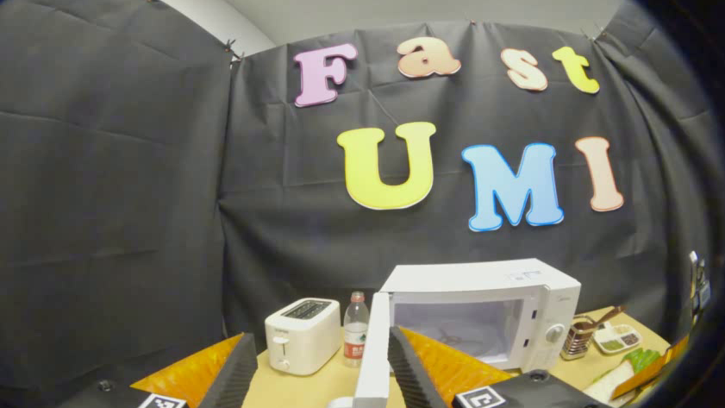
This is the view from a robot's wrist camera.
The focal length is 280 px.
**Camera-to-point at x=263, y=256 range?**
Looks like 38.0 in.

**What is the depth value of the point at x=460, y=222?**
The camera is 34.4 in from the point at x=460, y=222.

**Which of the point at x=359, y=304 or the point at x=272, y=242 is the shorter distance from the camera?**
The closer one is the point at x=359, y=304.

